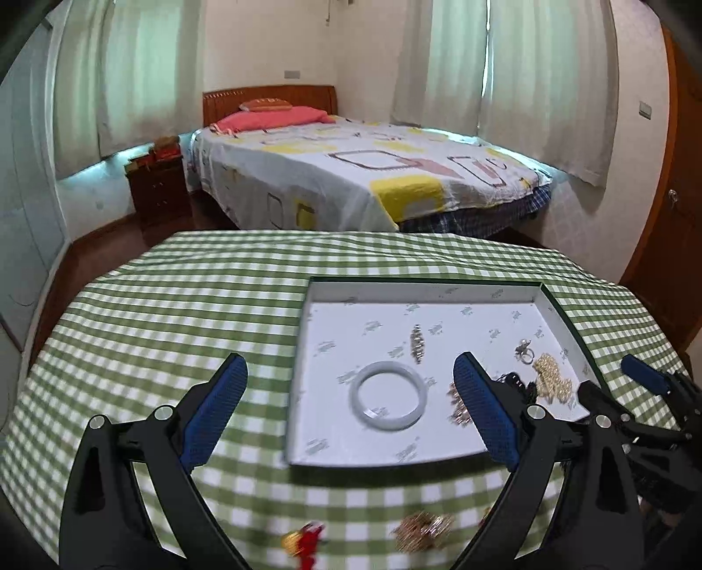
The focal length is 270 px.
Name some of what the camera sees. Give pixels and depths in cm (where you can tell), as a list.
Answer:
- pearl necklace (553, 377)
- shallow white tray (303, 364)
- checked table (175, 307): 30.2 cm
- small metal brooch (417, 344): 27.6 cm
- red-and-gold charm (305, 543)
- bed (351, 171): 57.1 cm

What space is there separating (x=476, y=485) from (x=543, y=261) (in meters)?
0.501

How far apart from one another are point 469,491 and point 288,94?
9.108 feet

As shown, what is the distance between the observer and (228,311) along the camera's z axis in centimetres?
30.4

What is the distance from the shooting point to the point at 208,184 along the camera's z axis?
146.1 centimetres

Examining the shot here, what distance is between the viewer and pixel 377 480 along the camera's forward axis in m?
0.165

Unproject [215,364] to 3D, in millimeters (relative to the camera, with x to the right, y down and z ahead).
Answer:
(-138, 83, 241)

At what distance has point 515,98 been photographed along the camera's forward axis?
1.091 metres

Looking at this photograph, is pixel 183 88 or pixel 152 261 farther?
pixel 183 88

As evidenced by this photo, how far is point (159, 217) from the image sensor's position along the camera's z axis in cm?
159.4

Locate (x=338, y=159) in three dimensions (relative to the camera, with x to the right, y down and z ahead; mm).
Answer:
(-31, -324, 657)

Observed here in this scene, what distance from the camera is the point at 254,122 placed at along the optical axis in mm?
1588

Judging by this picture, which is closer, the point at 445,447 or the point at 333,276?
the point at 445,447

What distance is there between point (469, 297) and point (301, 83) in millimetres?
2717

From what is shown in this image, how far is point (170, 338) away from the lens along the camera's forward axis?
0.854 ft

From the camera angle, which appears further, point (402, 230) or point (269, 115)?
point (269, 115)

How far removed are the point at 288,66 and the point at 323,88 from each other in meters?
0.449

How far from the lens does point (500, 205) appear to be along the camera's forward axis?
859 millimetres
